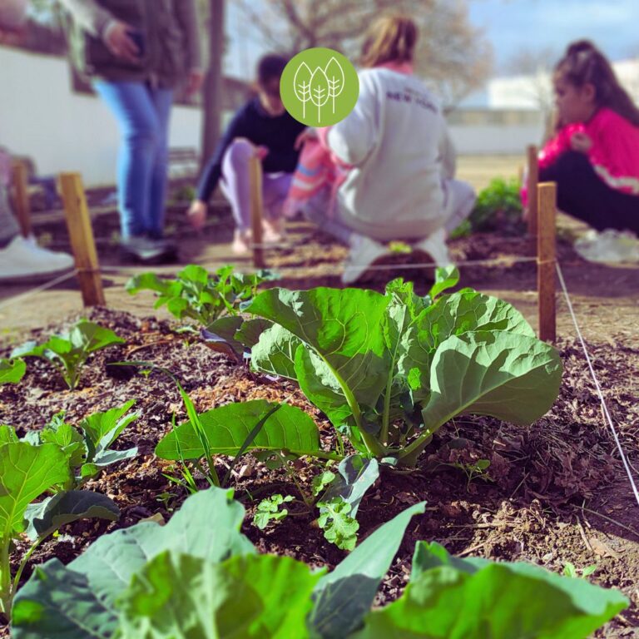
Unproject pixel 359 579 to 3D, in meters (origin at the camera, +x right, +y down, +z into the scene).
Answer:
(0.05, 0.33, 0.85)

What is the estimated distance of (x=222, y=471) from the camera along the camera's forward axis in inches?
55.9

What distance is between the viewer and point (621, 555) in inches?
46.4

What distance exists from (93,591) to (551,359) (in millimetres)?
792

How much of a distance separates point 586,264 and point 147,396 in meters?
2.78

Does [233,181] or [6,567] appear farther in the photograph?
[233,181]

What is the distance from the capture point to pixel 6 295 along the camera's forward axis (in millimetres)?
3840

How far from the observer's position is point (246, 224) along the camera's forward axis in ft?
15.8

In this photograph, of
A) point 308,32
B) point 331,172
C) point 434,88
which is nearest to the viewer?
point 331,172

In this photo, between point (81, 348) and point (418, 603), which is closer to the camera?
point (418, 603)

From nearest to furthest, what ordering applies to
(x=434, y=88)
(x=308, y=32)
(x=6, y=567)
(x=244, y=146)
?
(x=6, y=567) → (x=244, y=146) → (x=308, y=32) → (x=434, y=88)

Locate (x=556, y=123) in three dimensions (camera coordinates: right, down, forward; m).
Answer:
(1.55, -1.29, 4.39)

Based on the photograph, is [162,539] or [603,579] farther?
[603,579]

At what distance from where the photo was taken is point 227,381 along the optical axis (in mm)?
1840

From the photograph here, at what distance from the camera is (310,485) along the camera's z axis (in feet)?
4.48

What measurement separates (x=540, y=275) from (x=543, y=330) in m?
0.18

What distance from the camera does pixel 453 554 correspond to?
121 centimetres

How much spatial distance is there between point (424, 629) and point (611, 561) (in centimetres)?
62

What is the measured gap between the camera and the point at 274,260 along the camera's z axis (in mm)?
4469

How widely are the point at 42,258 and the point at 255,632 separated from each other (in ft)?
13.1

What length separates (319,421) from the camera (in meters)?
1.57

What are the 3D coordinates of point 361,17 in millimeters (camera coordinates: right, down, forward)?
(1043, -7506, 16594)

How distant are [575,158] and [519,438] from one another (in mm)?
3073
